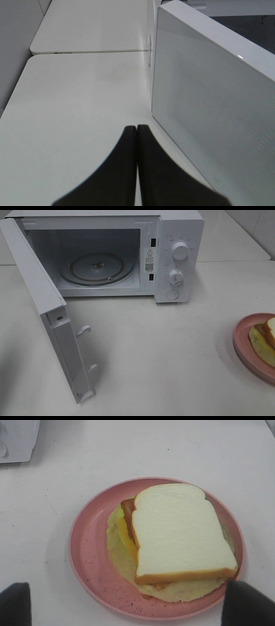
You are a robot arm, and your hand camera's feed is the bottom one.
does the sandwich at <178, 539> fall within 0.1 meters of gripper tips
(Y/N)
N
